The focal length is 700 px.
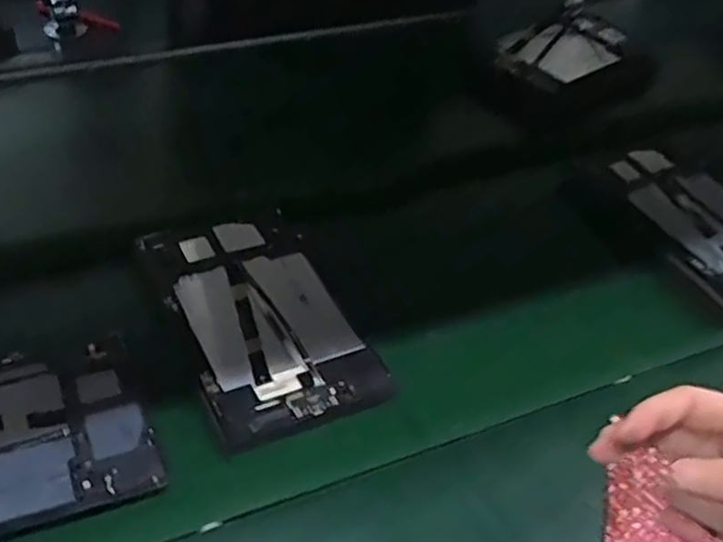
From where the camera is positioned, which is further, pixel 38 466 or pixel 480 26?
pixel 480 26

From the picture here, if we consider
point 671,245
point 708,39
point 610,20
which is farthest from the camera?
point 610,20

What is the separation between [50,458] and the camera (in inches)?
18.90

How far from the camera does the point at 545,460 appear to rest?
56.5 centimetres

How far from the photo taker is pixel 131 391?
21.07 inches

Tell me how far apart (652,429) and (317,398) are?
0.901ft

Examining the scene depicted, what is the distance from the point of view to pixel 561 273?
94.5cm

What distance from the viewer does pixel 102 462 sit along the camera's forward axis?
0.481 meters

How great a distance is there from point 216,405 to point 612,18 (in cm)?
93.0

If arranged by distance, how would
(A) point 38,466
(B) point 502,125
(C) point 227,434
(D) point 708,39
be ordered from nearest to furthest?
(A) point 38,466 < (C) point 227,434 < (B) point 502,125 < (D) point 708,39

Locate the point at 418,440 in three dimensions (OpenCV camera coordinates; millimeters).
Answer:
(44, 136, 563)

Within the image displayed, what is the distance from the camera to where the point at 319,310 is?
0.623 meters

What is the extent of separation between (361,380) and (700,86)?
27.88 inches

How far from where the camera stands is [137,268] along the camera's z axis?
62.6cm

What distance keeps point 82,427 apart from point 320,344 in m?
0.205

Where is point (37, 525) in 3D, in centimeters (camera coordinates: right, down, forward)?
(-22.4, 17.7, 45.0)

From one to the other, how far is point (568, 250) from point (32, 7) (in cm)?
74.6

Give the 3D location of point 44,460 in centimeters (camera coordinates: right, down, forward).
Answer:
(-23.1, 13.8, 47.8)

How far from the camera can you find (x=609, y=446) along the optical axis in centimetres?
34.4

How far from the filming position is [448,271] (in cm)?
108.2

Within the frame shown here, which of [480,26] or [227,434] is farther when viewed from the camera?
[480,26]

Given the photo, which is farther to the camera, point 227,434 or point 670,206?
point 670,206

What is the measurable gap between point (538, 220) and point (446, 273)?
0.631 feet
